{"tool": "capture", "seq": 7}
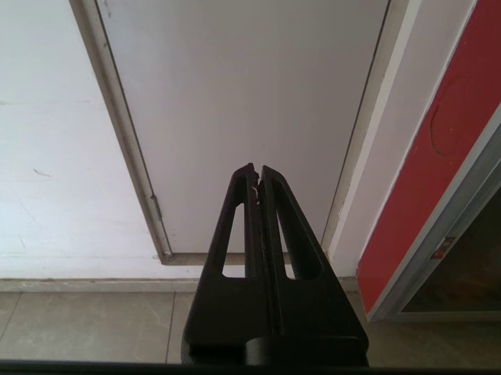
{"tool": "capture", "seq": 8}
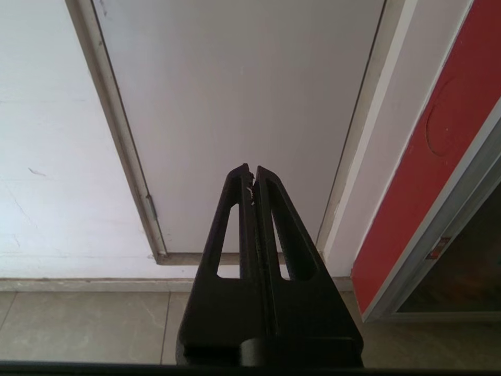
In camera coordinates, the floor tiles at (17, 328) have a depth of 1144 millimetres.
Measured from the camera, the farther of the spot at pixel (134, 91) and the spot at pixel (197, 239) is the spot at pixel (197, 239).
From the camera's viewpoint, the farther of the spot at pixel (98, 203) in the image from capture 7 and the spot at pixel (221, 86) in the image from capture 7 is the spot at pixel (98, 203) in the image from capture 7.
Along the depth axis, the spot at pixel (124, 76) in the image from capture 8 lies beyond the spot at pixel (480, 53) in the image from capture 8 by 111 millimetres.
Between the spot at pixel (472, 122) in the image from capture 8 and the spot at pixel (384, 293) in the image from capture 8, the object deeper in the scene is the spot at pixel (384, 293) in the image from capture 8.
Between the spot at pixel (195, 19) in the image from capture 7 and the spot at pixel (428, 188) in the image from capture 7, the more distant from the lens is the spot at pixel (428, 188) in the image from capture 7.
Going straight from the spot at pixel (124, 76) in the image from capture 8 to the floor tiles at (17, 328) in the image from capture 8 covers 1044 millimetres.
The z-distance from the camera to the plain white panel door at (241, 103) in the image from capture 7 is 741 millimetres.
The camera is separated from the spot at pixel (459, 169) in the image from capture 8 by 618 millimetres.
